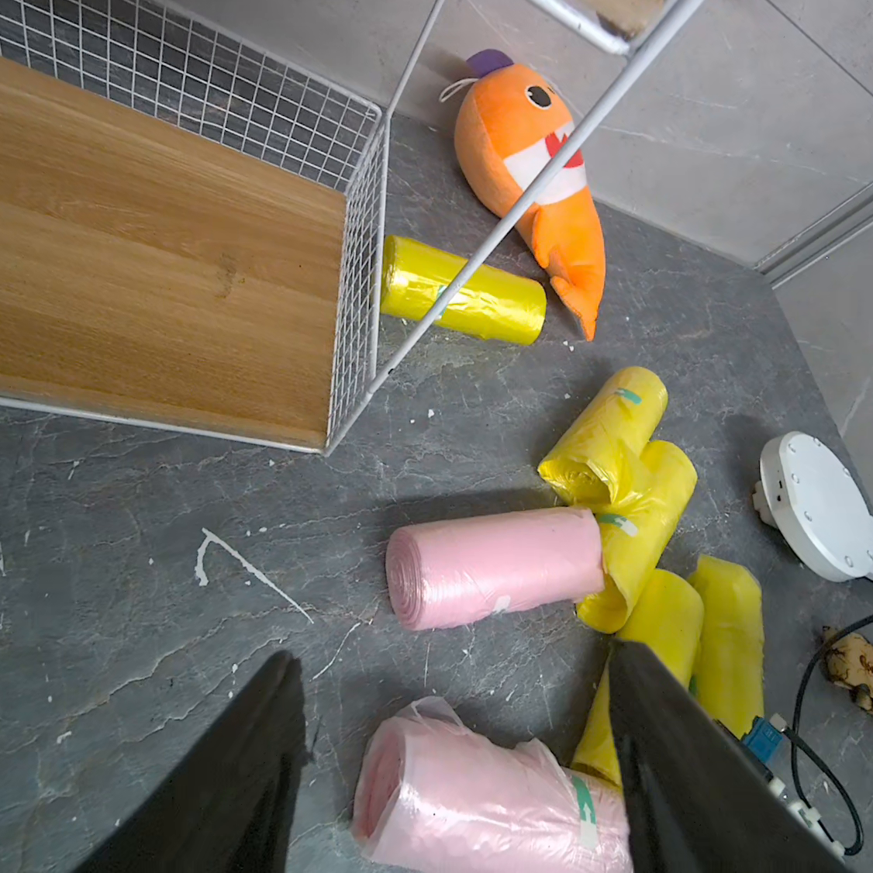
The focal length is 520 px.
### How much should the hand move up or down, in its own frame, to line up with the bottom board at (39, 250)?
up: 1.1 inches

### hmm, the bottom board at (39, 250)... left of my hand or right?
left

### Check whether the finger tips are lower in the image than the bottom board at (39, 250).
yes

